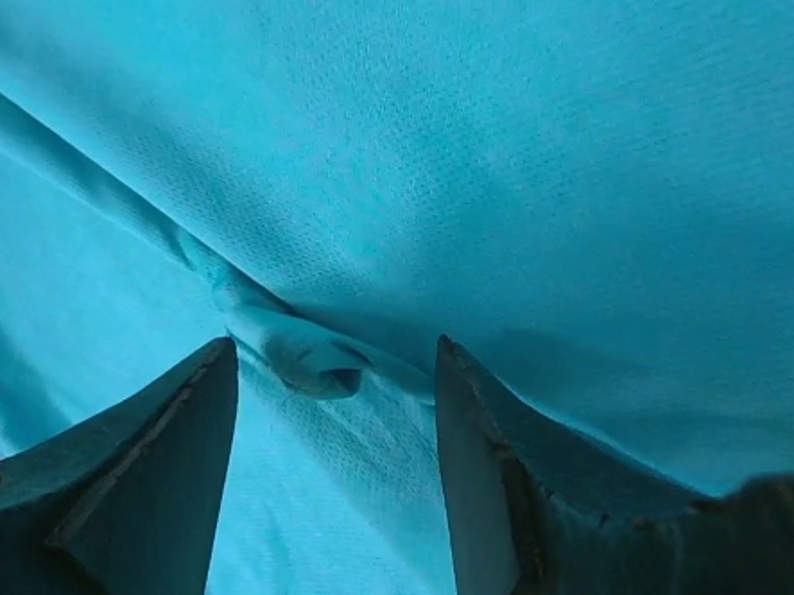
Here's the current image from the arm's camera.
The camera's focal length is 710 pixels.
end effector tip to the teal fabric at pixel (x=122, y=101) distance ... 9.2 cm
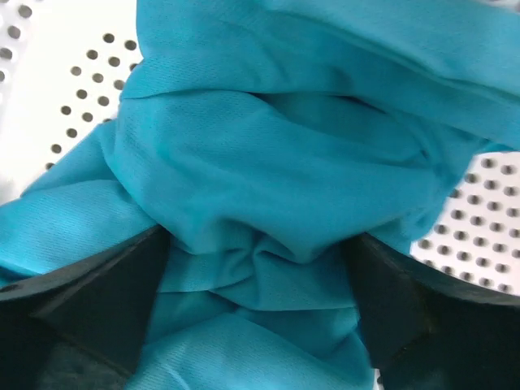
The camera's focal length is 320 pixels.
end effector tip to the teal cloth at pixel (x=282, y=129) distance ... 5.3 cm
